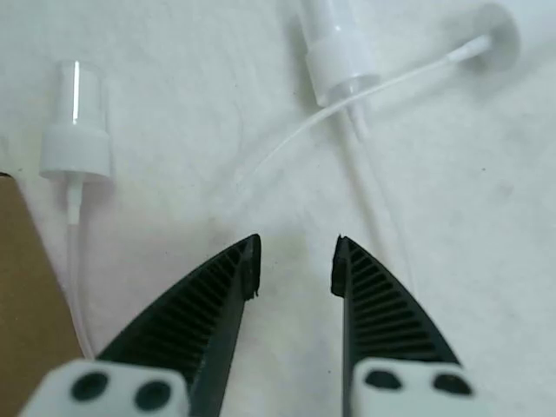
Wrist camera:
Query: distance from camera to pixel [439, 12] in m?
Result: roughly 0.153m
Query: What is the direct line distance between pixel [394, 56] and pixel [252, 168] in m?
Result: roughly 0.070m
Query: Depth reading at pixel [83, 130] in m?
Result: roughly 0.141m
